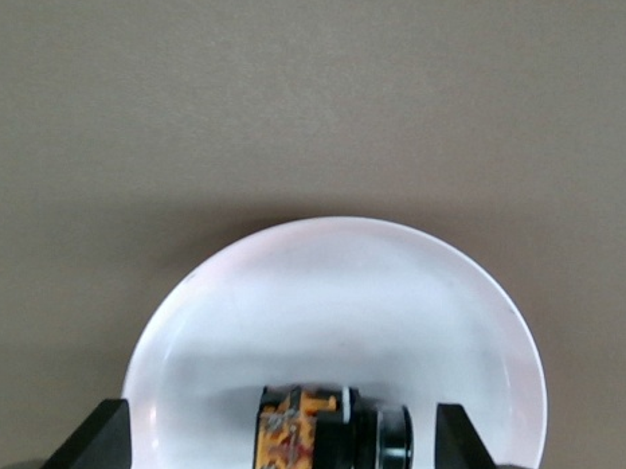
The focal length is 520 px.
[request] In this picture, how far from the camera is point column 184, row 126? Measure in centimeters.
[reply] 22.5
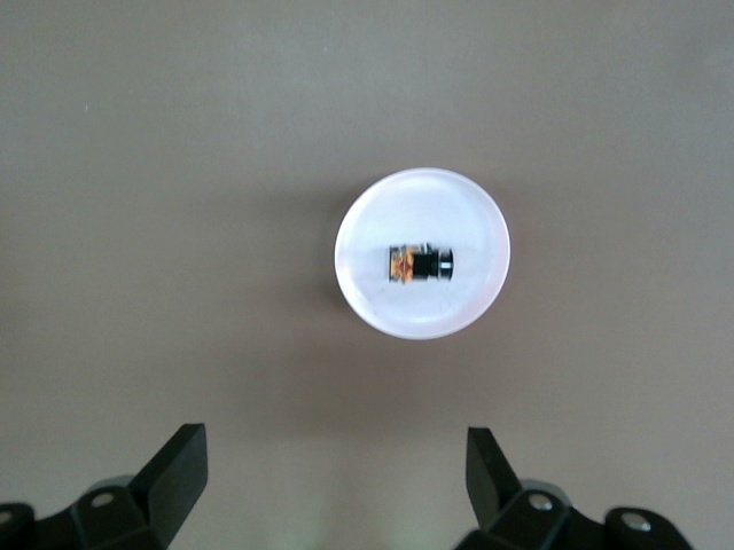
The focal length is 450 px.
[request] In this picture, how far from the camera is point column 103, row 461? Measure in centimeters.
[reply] 56.3
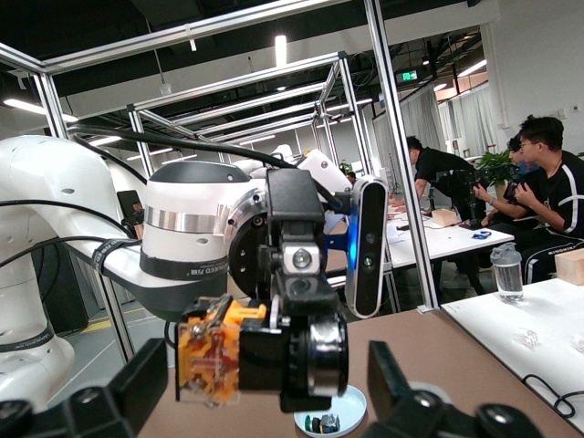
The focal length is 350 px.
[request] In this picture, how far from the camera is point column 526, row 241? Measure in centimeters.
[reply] 236.9
